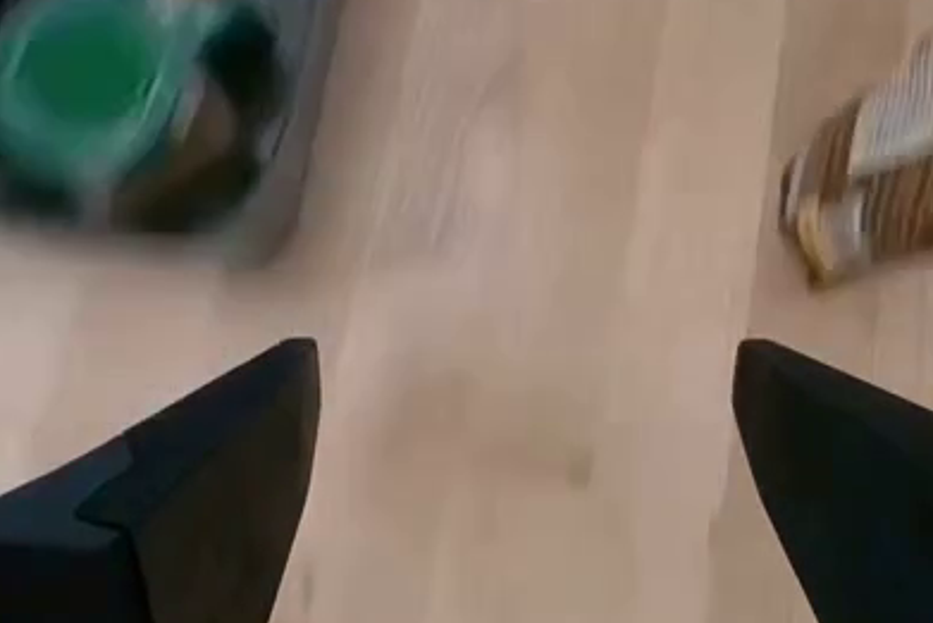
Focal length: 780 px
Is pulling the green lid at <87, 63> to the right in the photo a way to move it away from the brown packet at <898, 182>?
no
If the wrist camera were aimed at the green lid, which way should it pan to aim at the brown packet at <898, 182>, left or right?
right
